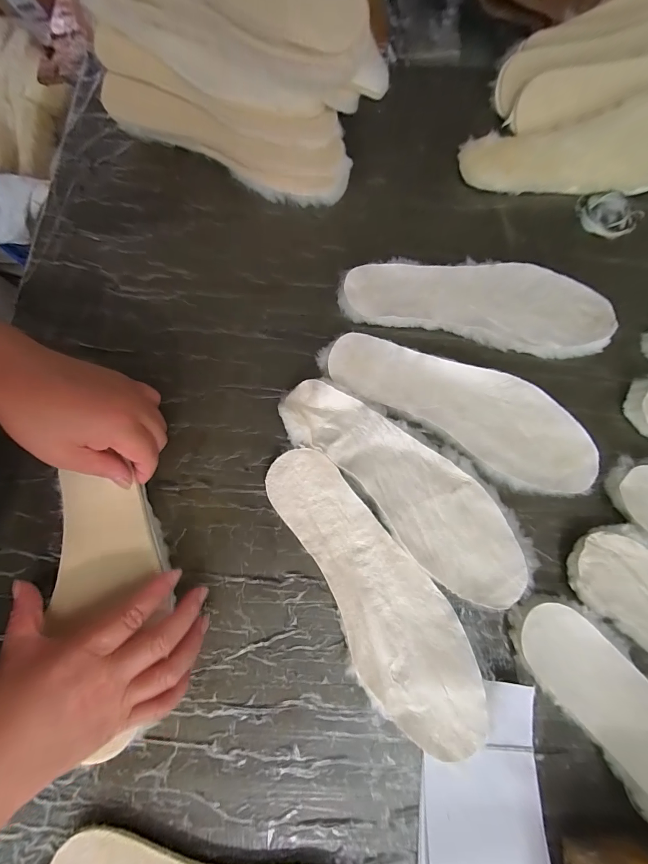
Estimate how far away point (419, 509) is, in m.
0.304
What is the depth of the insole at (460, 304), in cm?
36.6
